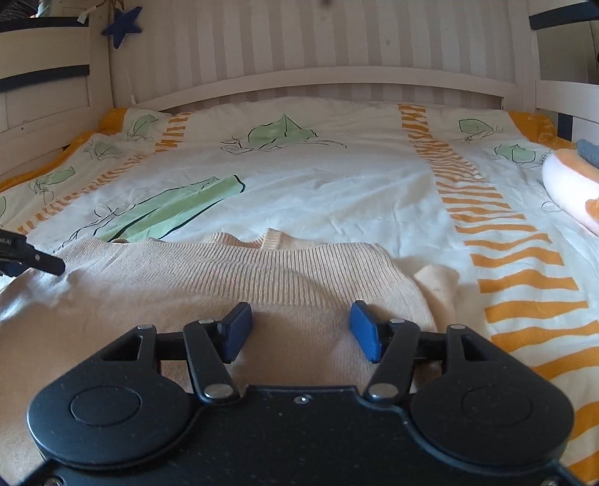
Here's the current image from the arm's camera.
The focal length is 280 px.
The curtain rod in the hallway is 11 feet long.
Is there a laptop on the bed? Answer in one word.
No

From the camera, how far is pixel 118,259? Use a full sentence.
Pixel 118,259 is at a depth of 17.9 cm.

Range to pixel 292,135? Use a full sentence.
The image puts pixel 292,135 at a depth of 79.1 cm.

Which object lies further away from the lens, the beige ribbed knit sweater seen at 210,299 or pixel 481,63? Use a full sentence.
Of the beige ribbed knit sweater seen at 210,299 and pixel 481,63, the more distant from the viewpoint is pixel 481,63.

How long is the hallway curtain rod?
The hallway curtain rod is 11 feet long.

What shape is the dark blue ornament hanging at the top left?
It is shaped like a star.

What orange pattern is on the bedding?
Rows of short stripes

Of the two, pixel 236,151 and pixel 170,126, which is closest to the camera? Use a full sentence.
Depth-wise, of pixel 236,151 and pixel 170,126, the nearer is pixel 236,151.

